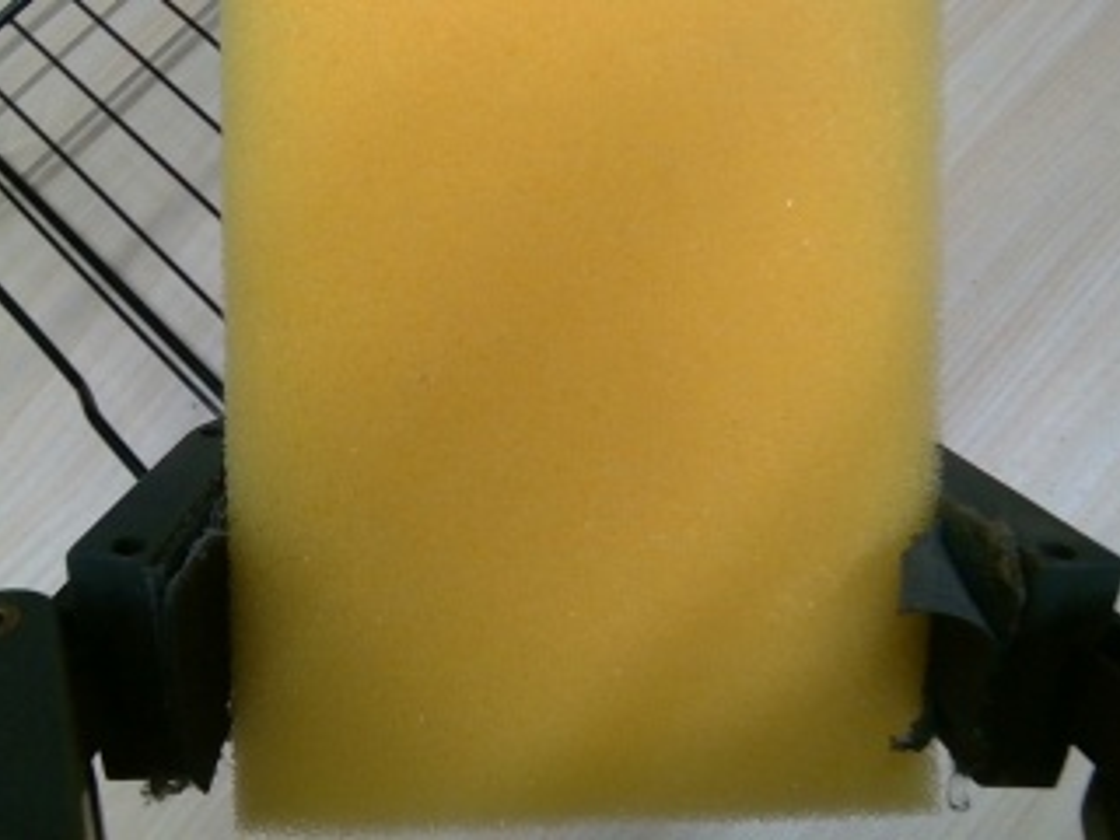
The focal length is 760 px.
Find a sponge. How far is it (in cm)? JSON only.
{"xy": [582, 404], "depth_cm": 7.2}
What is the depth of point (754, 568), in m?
0.073
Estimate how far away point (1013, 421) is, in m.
0.201
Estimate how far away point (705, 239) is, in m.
0.071
